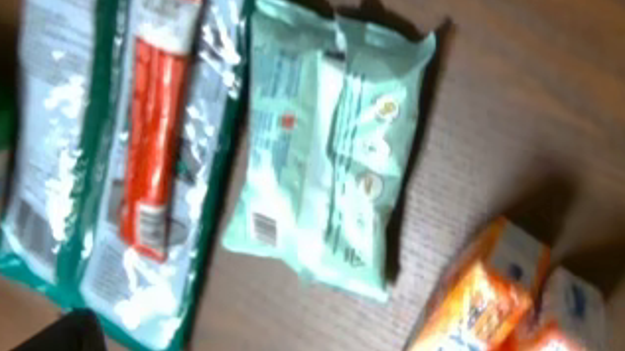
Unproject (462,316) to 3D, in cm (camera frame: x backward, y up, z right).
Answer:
(-24.5, -5.3, 5.7)

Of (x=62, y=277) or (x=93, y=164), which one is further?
(x=62, y=277)

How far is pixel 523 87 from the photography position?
0.845 feet

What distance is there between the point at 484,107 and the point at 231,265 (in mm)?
163

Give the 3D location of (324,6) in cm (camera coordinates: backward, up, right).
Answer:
(-28.0, 7.5, 0.6)

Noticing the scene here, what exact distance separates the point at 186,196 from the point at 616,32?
212 mm

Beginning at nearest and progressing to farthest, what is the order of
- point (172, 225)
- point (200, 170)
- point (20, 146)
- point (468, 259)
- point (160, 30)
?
point (468, 259)
point (160, 30)
point (200, 170)
point (172, 225)
point (20, 146)

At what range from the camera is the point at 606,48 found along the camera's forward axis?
23.9 centimetres

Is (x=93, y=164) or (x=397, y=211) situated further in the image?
(x=93, y=164)

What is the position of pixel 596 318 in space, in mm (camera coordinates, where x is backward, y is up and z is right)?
(-253, -57, 114)

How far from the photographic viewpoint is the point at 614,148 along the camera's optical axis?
0.252 metres

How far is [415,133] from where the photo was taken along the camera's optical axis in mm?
284

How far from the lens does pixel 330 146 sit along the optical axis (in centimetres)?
27.8

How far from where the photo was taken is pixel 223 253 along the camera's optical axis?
353mm

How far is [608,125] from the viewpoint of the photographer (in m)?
0.249

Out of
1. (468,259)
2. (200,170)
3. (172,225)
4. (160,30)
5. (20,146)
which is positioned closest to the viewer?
(468,259)

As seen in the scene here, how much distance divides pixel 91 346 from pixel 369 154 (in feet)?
0.625

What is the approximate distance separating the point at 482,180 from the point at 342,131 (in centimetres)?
6.6

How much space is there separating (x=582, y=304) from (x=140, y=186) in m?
0.211

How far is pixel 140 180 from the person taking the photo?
324 millimetres

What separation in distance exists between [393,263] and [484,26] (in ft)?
0.399

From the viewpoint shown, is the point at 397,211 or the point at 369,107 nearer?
the point at 369,107

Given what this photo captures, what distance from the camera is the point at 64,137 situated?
0.350m
